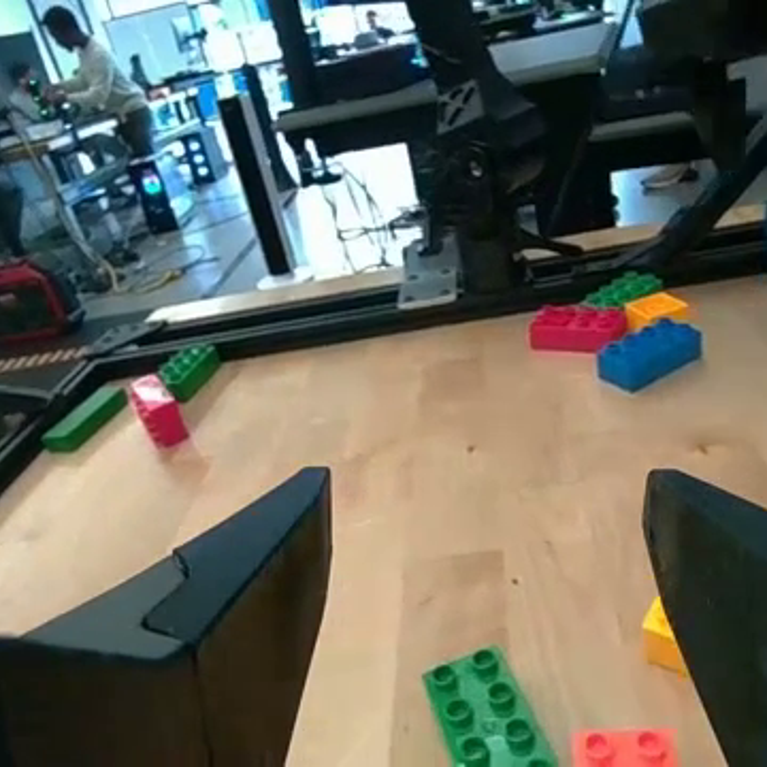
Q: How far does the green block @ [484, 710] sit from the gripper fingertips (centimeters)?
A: Something like 16.4 cm.
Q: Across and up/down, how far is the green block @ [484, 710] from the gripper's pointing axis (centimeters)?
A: It's 1.0 cm right and 13.4 cm down in the gripper's frame.
